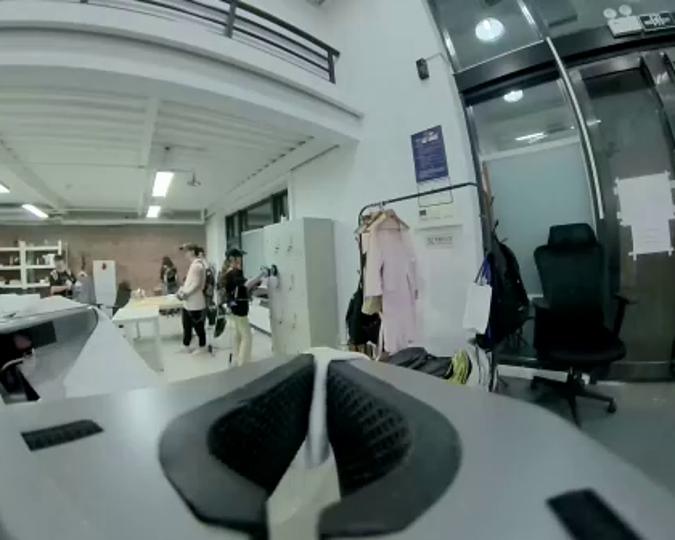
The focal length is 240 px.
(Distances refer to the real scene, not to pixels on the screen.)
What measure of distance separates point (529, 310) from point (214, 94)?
253.0 centimetres

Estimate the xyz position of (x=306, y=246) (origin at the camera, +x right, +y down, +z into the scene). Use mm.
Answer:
(-333, -245, 2567)

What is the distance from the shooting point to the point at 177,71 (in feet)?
3.628

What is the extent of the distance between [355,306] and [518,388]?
1.551 meters

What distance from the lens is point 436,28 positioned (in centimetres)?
163.7

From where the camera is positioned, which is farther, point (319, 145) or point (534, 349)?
point (319, 145)

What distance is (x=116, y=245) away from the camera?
13.937 ft

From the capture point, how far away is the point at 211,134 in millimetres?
2319

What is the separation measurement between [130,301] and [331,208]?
148.30 inches

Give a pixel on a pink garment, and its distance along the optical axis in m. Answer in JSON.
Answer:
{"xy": [389, 277], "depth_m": 1.768}

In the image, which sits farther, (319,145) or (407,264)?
(319,145)

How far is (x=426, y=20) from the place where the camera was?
1570 millimetres

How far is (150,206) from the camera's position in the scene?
401.5 centimetres

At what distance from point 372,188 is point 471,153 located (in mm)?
1006

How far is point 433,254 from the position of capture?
80.49 inches

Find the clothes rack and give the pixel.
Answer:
(441,190)

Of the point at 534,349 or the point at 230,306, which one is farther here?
the point at 230,306

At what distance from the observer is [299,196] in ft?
10.731

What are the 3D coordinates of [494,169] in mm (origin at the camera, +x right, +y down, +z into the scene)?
(1409, -847, 1857)
